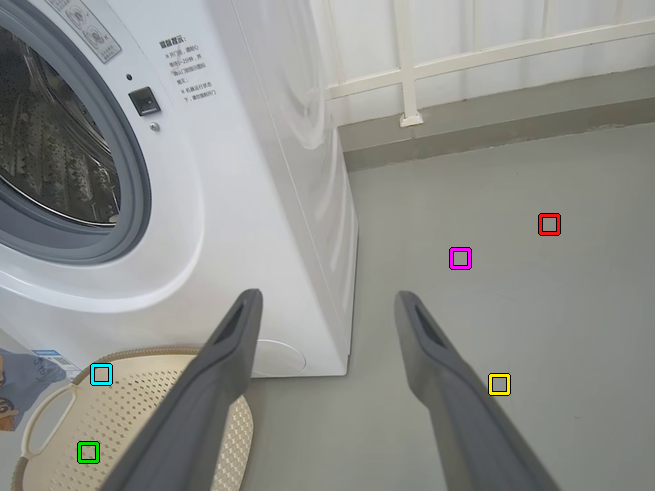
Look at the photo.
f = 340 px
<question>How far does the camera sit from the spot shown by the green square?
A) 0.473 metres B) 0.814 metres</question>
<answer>A</answer>
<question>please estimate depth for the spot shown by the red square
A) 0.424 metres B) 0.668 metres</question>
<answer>B</answer>
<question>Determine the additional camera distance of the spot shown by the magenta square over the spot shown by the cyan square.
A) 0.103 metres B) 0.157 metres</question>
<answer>B</answer>
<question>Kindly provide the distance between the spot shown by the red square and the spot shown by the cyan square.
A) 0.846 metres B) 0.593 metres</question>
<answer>A</answer>
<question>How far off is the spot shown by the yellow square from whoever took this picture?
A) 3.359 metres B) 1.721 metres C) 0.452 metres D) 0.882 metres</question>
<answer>C</answer>
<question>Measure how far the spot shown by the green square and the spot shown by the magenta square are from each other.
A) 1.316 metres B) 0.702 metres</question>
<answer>B</answer>
